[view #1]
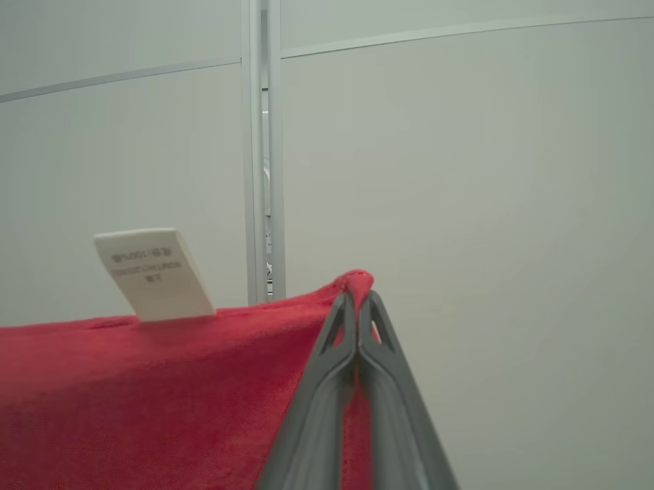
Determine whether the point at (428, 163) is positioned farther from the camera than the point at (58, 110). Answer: no
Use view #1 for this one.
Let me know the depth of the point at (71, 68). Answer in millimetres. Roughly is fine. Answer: 861
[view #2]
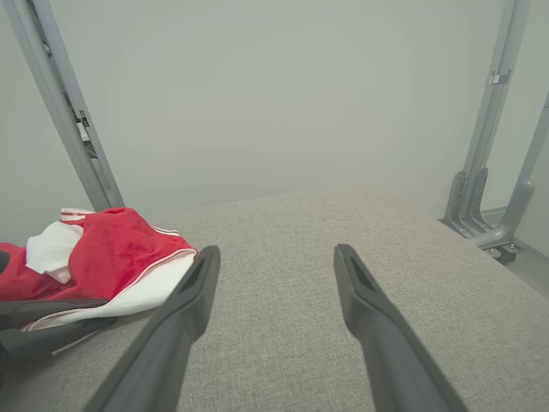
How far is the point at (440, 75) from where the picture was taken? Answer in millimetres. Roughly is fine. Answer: 703
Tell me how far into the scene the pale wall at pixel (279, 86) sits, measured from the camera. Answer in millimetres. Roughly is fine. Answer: 654
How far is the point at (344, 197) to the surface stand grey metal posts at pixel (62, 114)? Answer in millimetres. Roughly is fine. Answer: 604
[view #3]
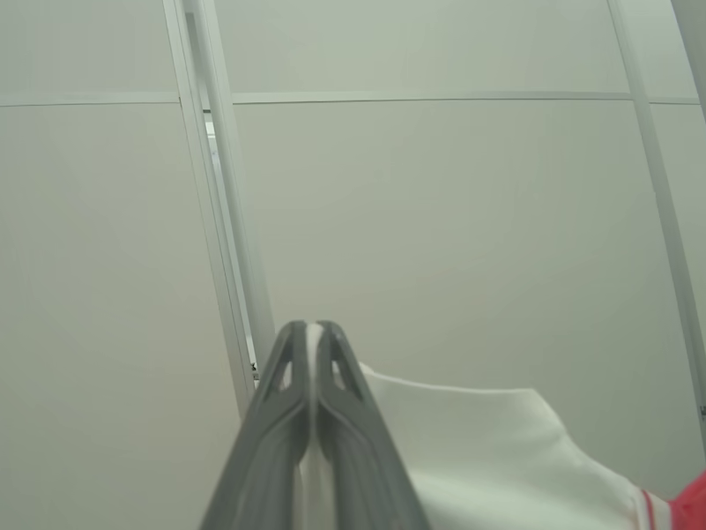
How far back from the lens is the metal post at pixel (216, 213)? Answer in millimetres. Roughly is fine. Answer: 638
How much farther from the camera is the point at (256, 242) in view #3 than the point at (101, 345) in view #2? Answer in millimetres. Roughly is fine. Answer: 454
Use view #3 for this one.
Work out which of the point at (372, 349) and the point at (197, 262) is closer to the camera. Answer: point at (197, 262)
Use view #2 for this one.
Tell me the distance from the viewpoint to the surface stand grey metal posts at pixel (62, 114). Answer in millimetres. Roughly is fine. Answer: 599
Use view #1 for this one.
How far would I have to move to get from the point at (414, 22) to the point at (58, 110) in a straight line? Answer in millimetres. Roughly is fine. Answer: 840
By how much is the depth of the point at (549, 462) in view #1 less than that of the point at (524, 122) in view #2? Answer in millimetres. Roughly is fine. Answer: 207
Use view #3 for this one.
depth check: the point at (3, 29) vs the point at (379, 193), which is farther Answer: point at (379, 193)
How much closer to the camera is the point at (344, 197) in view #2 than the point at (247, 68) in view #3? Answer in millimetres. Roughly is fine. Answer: 234
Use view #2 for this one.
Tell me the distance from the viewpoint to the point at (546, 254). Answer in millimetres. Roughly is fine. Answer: 675
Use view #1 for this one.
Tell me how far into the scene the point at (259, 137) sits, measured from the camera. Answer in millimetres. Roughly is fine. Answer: 709
